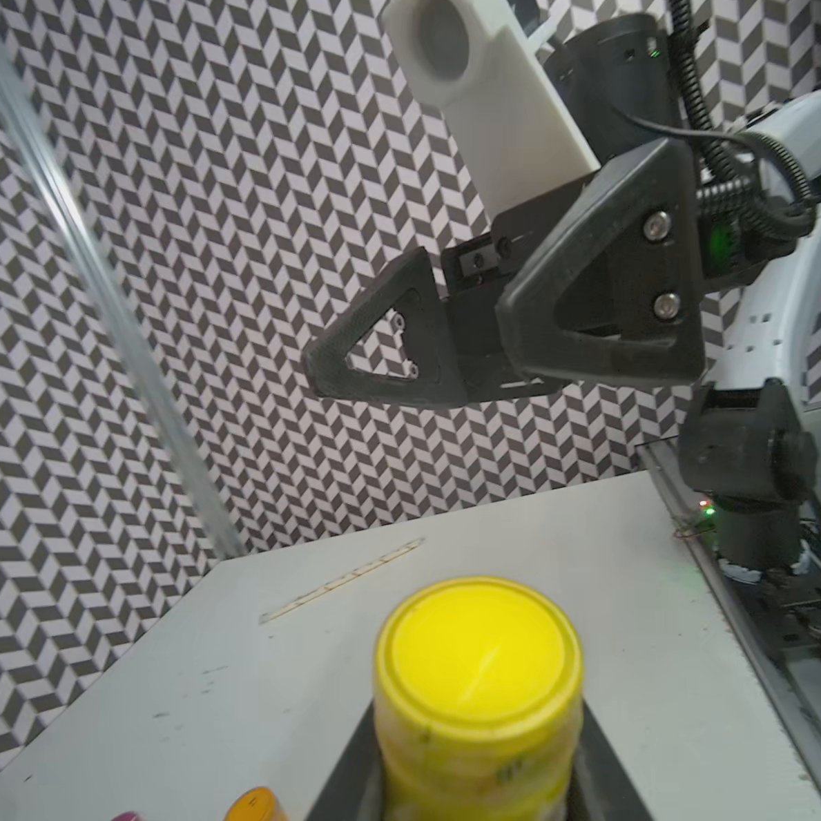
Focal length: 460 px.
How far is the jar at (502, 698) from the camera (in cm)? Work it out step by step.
Physical size ~ 2.8 cm
Edge pixels: (374, 698), (583, 698)
Size in the image = 583 - 374 = 209 px
Distance from the camera = focal length * physical size / size in the image = 460 * 2.8 / 209 = 6.2 cm
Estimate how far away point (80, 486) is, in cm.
61.7
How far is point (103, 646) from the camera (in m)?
0.597
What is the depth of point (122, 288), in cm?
69.9
